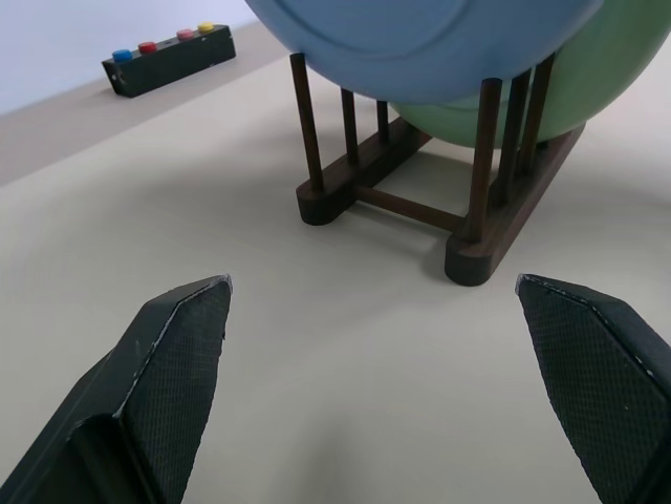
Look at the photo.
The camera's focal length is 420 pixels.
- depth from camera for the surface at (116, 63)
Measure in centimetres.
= 50.7
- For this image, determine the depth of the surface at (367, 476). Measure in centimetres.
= 13.9
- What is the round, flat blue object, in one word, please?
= Plate
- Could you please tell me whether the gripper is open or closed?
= Wide open
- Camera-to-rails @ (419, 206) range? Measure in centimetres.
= 24.7
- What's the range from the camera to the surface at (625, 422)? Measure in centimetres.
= 6.5
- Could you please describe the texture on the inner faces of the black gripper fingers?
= They have a fine, mesh-like texture of tiny raised dots or ridges.
